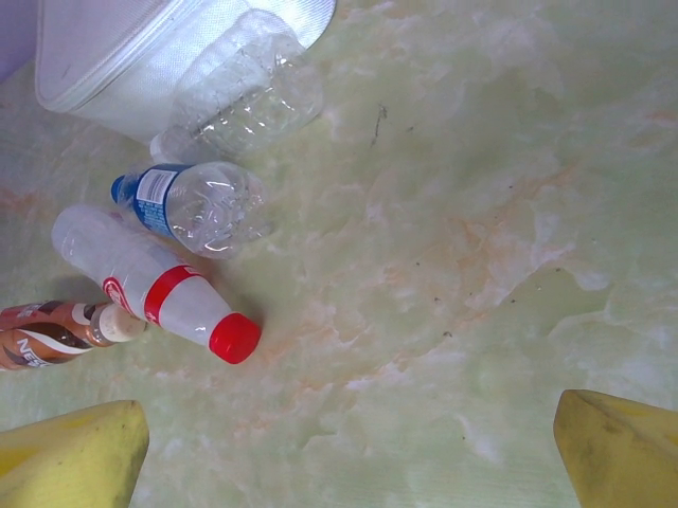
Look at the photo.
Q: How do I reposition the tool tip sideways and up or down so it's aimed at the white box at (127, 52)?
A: Left: 5.5 inches, up: 3.2 inches.
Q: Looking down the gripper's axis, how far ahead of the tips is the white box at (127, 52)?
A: 8.9 inches.
